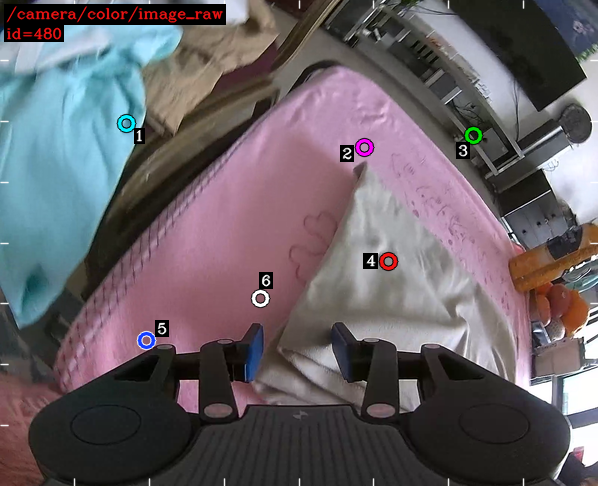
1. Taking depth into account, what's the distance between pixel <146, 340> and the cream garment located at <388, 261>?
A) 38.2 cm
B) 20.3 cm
B)
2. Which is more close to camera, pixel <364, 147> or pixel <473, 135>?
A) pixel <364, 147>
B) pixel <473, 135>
A)
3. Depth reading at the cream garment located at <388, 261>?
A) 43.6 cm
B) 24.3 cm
B)
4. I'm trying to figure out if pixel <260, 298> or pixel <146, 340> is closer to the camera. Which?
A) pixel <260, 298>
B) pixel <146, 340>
B)
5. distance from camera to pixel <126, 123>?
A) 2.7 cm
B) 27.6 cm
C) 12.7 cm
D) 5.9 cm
C)
